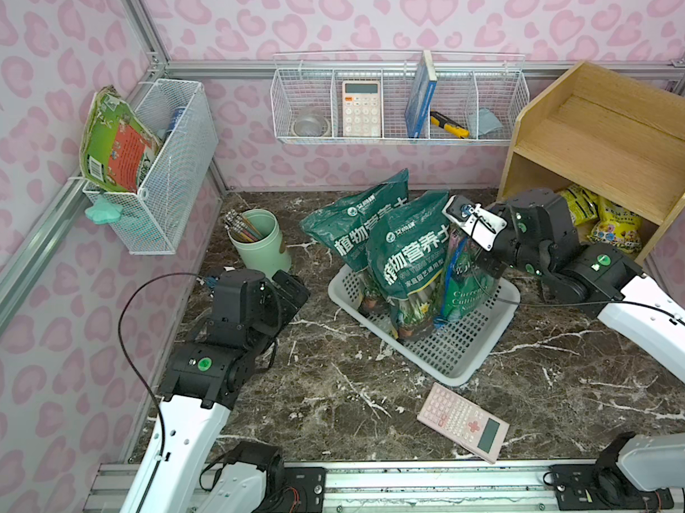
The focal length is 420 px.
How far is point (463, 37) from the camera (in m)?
0.944
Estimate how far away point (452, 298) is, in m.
0.777
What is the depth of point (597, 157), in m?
0.840
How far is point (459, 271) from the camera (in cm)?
74.9
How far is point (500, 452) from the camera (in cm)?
78.2
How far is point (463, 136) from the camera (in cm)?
97.4
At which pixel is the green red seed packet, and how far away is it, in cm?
(117, 149), 74.7 cm
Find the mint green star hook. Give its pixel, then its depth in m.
(102, 212), 0.636 m
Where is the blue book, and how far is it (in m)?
(421, 95), 0.881 m
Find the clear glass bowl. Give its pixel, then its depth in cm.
(302, 126), 98.4 cm
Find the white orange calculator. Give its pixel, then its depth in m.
(361, 99), 0.955 m
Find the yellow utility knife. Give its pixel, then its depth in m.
(450, 125), 0.986 m
